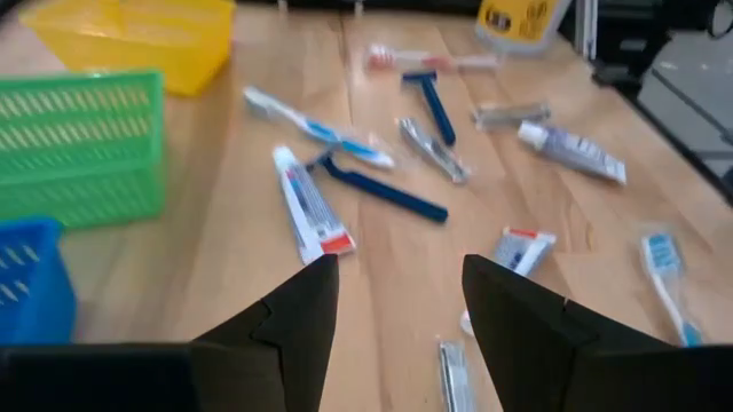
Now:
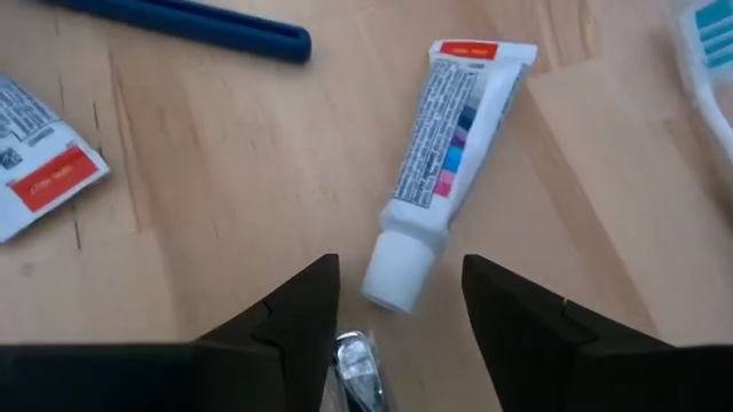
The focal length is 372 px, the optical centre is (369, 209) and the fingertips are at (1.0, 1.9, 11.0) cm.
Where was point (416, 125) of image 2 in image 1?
[494, 256]
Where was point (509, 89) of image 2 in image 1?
[540, 252]
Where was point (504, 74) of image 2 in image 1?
[538, 245]
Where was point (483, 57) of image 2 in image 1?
[529, 237]
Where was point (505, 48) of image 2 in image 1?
[541, 235]
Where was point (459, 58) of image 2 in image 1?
[517, 236]
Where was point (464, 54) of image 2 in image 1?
[520, 234]
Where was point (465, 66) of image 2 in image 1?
[519, 239]
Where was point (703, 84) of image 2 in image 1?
[655, 275]
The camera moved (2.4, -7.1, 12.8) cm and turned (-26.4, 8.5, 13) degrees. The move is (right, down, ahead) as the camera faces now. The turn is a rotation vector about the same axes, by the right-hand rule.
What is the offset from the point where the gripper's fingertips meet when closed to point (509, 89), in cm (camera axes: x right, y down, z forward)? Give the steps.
Match in image 1: (540, 252)
Lens distortion: small
Corrected for the turn = (540, 252) rotated by (26.4, -8.5, -13) degrees = (472, 43)
Parallax in y = 43 - 89 = -46 px
Pixels from centre = 43 - 209 = -166 px
Depth = (focal length * move down - pixels from centre * move ahead) / parallax = (372 * (-7.1) - (-166) * 12.8) / (-46) = (-2641.2 - (-2124.8)) / (-46) = -516.4 / (-46) = 11.2 cm
Right of the camera = (x - centre x) * depth / focal length = (509 - 369) * 11.2 / 372 = 4.2 cm
Down from the camera = (y - centre y) * depth / focal length = (89 - 209) * 11.2 / 372 = -3.6 cm
Offset = (right, down, depth) - fingertips = (4.2, -3.6, 11.2) - (1.0, 1.9, 11.0) = (3.2, -5.5, 0.2) cm
Between the fingers? no
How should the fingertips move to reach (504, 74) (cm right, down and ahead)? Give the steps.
Match in image 1: (538, 245)
Lens distortion: small
Corrected for the turn = (538, 245) rotated by (26.4, -8.5, -13) degrees = (470, 36)
Parallax in y = 36 - 74 = -38 px
Pixels from centre = 36 - 209 = -173 px
Depth = (focal length * move down - pixels from centre * move ahead) / parallax = (372 * (-7.1) - (-173) * 12.8) / (-38) = (-2641.2 - (-2214.4)) / (-38) = -426.8 / (-38) = 11.2 cm
Right of the camera = (x - centre x) * depth / focal length = (504 - 369) * 11.2 / 372 = 4.1 cm
Down from the camera = (y - centre y) * depth / focal length = (74 - 209) * 11.2 / 372 = -4.1 cm
Offset = (right, down, depth) - fingertips = (4.1, -4.1, 11.2) - (1.0, 1.9, 11.0) = (3.1, -6.0, 0.2) cm
Between the fingers? no
